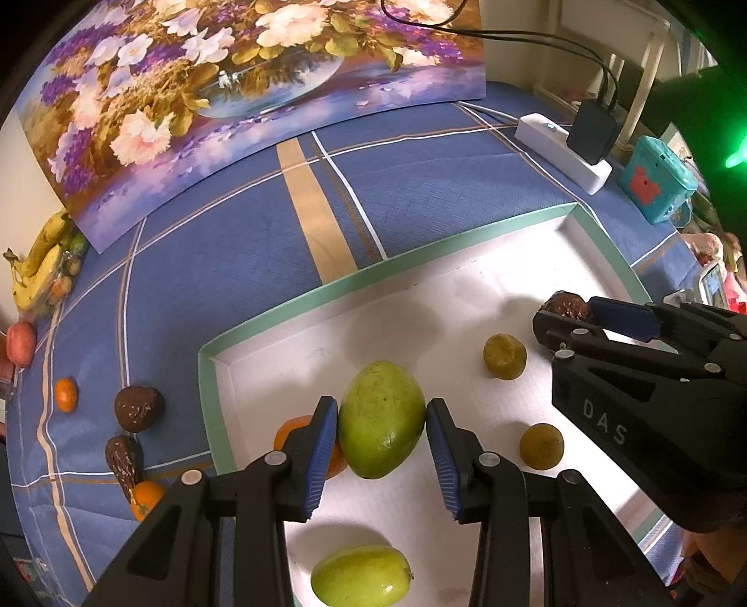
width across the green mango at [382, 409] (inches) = 1.3
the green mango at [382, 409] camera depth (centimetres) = 10.4
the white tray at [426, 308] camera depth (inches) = 6.8
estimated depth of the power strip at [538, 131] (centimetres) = 21.8
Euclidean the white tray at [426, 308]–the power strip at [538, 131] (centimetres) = 24.9
